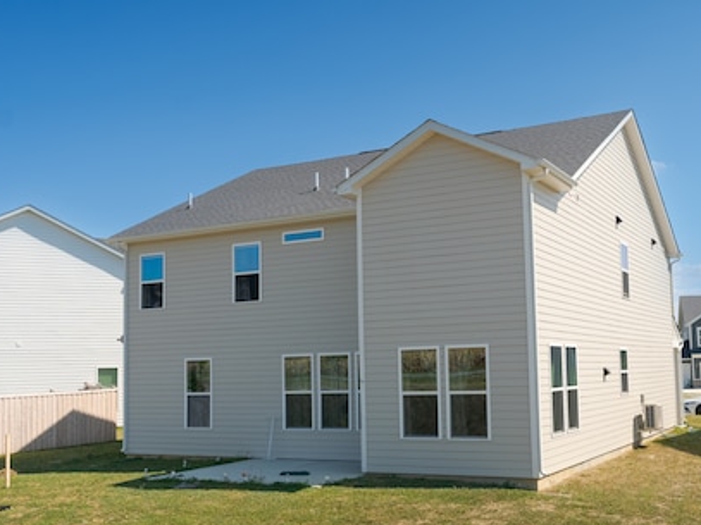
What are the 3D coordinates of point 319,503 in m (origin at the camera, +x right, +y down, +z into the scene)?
(-0.44, 3.48, 10.94)

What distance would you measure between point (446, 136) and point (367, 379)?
14.6ft

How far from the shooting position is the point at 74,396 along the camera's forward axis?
23.9 m

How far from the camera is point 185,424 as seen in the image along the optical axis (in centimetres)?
1784

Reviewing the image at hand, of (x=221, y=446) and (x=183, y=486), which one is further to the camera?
(x=221, y=446)

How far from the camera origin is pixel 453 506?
33.9 feet

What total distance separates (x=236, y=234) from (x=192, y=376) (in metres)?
3.43

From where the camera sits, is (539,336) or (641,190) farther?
(641,190)

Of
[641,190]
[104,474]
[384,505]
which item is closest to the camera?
[384,505]

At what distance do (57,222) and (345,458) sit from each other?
18313mm

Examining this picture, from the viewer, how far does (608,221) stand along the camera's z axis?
54.6 feet

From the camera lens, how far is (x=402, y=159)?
44.5 feet

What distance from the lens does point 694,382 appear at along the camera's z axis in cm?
5505

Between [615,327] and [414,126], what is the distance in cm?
705

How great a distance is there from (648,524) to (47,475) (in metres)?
12.0

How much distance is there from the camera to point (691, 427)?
22.7 meters

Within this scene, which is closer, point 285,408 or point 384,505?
point 384,505

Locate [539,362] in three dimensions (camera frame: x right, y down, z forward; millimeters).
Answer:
(3067, 1614, 12082)

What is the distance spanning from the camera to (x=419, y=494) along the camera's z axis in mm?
11238

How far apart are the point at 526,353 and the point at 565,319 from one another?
1792 mm

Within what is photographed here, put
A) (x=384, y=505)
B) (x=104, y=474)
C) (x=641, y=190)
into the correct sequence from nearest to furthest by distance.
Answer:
(x=384, y=505) → (x=104, y=474) → (x=641, y=190)

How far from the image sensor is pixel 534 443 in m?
11.9

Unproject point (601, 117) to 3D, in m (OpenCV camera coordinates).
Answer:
(5.91, -3.40, 17.65)
